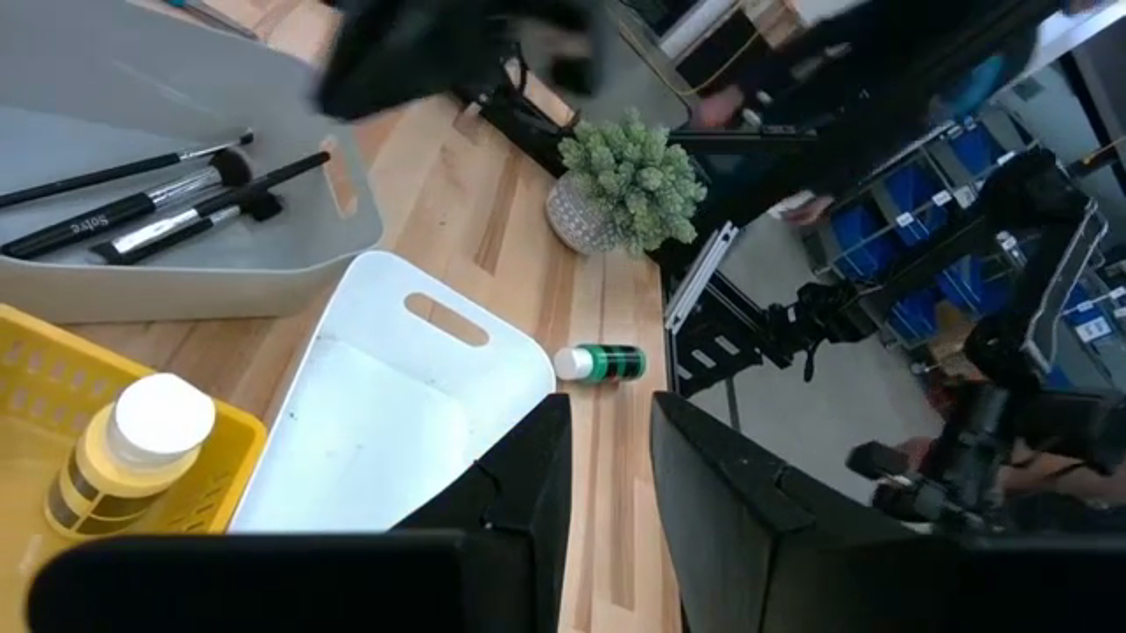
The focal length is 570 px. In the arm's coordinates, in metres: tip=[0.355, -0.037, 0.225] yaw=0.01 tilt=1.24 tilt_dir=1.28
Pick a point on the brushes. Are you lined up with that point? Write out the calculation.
Brushes: pixel (168, 190)
Spot straight below the gripper: below the image
Offset right in the image ≈ -0.123 m
Offset up in the image ≈ 0.209 m
Image right, in the arm's axes = (cos(yaw), sin(yaw)) = (cos(0.01), sin(0.01)) = (1.000, 0.010)
Image up, in the arm's axes = (-sin(yaw), cos(yaw)) = (-0.010, 1.000)
Move = offset right · image right + offset up · image up = -0.123 · (1.000, 0.010) + 0.209 · (-0.010, 1.000) = (-0.125, 0.208) m
New position = tip + move = (0.355, -0.037) + (-0.125, 0.208) = (0.230, 0.171) m
Distance to move = √((-0.125)² + 0.208²) = 0.243 m
Lined up (within 0.02 m)? 0.243 ≥ 0.02, so no
